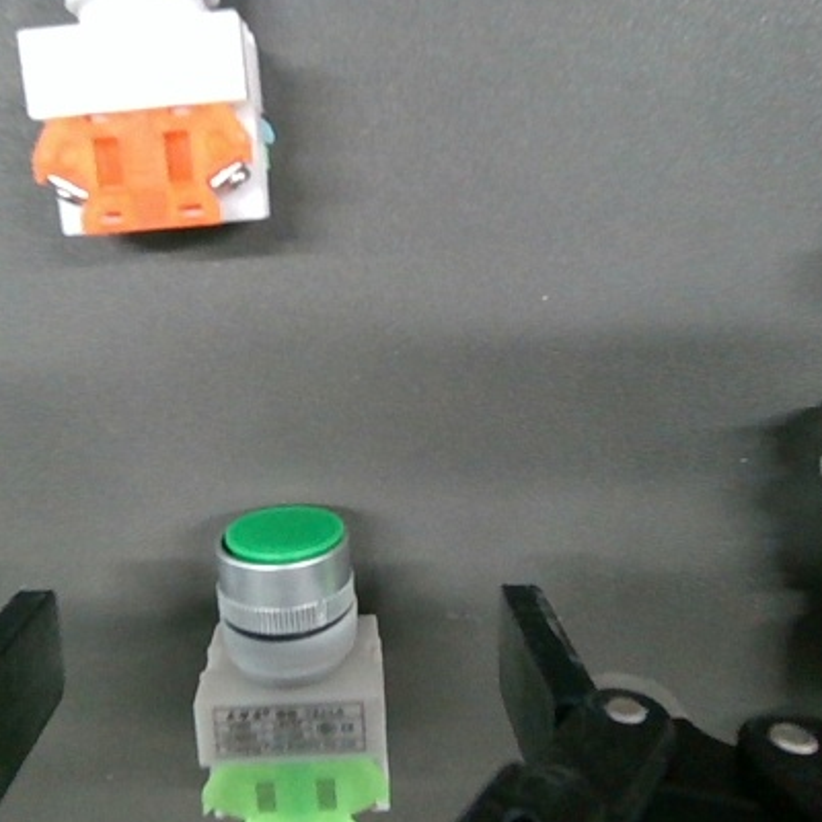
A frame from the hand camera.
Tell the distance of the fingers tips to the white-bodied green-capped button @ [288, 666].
11 mm
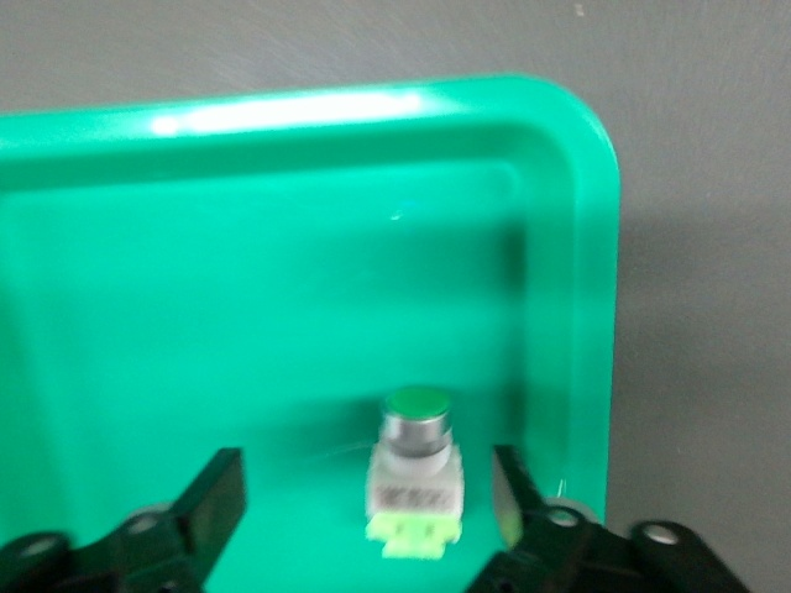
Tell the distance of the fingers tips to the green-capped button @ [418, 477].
29 mm
